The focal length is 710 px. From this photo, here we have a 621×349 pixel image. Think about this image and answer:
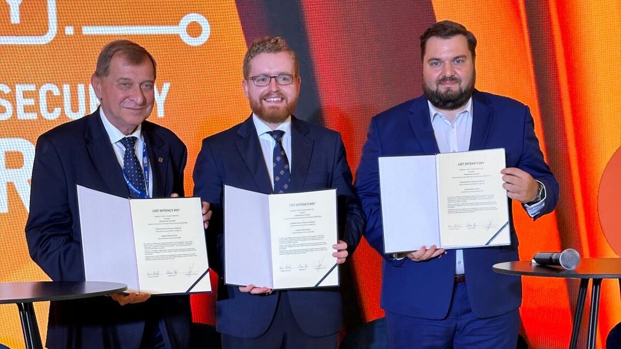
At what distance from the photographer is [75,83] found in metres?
4.22

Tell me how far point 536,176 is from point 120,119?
176 centimetres

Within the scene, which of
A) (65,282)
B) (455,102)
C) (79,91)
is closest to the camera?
(65,282)

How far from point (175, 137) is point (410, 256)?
1.16 meters

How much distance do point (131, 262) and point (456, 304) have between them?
1.33 m

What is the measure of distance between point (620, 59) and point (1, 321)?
4.19 m

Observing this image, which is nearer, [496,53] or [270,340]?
[270,340]

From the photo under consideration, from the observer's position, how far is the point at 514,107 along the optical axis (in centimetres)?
312

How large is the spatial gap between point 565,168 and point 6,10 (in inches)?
141

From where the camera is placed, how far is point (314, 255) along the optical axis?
2.81 m

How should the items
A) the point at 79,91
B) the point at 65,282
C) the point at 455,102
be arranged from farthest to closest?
the point at 79,91, the point at 455,102, the point at 65,282

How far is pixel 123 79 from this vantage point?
287 cm

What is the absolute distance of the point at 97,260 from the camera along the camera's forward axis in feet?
8.55

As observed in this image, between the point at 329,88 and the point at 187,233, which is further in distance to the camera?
the point at 329,88

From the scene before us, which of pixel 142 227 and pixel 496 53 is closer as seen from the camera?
pixel 142 227

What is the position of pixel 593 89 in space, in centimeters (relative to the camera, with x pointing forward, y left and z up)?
(462, -184, 56)

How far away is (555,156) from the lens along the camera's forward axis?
15.2 ft

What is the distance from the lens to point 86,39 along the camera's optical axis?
4230mm

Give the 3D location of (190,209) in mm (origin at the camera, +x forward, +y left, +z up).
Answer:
(2727, 461, -134)

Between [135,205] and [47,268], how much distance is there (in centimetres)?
43

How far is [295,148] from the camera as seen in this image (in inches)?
117

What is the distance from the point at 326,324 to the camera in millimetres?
2869

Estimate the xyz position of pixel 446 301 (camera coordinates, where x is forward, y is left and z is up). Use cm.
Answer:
(294, -56, -53)
